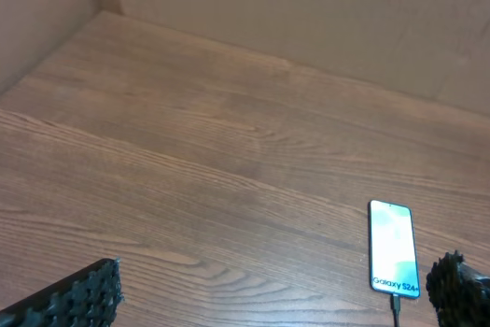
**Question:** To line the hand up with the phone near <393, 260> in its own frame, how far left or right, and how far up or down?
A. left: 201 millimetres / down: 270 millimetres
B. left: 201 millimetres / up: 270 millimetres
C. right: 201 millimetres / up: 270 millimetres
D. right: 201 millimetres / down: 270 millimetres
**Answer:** D.

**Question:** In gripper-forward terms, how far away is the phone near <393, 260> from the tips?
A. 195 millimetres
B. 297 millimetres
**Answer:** B.

